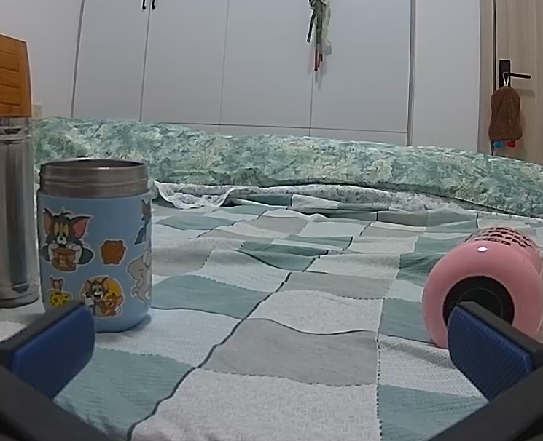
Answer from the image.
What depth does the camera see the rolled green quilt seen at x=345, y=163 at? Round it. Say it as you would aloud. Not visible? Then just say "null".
One hundred sixteen centimetres
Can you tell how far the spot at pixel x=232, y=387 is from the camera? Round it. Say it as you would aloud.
Twenty-seven centimetres
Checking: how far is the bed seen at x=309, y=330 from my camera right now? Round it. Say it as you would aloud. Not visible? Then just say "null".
Thirty-eight centimetres
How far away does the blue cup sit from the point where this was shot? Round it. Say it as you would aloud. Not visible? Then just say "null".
Thirty-three centimetres
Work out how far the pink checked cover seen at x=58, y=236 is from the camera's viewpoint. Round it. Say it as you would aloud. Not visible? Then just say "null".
null
